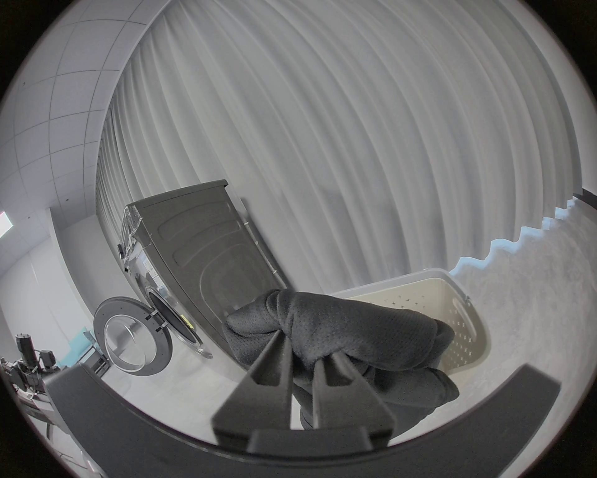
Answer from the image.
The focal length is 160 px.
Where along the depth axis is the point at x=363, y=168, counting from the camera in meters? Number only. 0.596
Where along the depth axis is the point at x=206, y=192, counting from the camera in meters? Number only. 0.522
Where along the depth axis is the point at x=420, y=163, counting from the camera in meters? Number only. 0.497
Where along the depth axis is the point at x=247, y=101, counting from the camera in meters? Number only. 0.575
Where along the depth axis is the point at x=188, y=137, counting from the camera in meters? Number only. 0.719
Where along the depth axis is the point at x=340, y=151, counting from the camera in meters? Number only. 0.582
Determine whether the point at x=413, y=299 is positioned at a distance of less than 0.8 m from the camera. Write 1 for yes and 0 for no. 1
